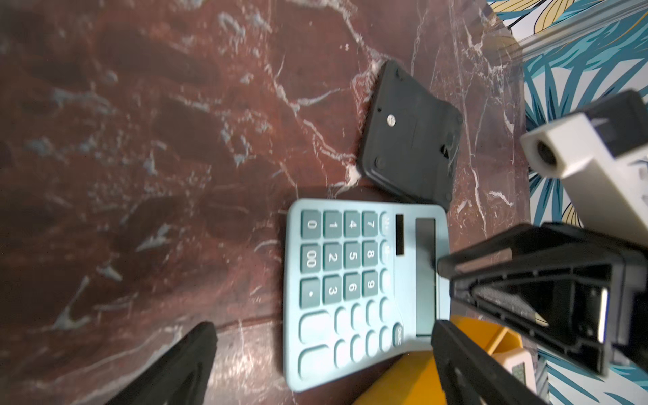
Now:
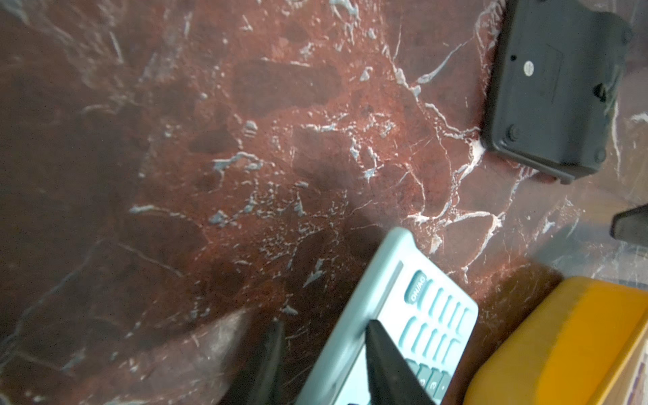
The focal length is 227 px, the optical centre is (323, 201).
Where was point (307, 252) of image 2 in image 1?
[151, 213]
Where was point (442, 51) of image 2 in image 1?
[322, 88]
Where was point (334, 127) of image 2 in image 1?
[206, 107]
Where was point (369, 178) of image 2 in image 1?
[238, 163]
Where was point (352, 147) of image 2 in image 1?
[224, 130]
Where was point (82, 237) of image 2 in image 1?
out of view
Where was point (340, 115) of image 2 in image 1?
[214, 100]
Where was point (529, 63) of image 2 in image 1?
[391, 116]
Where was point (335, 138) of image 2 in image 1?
[206, 117]
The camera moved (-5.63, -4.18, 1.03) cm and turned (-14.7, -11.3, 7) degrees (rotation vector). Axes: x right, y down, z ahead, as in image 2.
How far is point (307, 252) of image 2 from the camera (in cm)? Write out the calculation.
Same point in image 1: (151, 213)
Lens distortion: small
Without the rotation = (151, 213) rotated by (14.7, 11.3, -7) degrees = (211, 172)
Shift in x = 211 - 307 = -96 px
Pixels from centre = 211 - 323 = -112 px
Depth = (focal length · move right - pixels from centre · move ahead) / shift = (227 · (-5.63) - (-112) · 1.03) / (-96) = (-1278.01 - (-115.36)) / (-96) = -1162.65 / (-96) = 12.1 cm
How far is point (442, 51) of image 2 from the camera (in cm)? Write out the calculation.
Same point in image 1: (322, 88)
Lens distortion: small, but non-square pixels can throw off triangulation
Depth by eye ≈ 14.3 cm
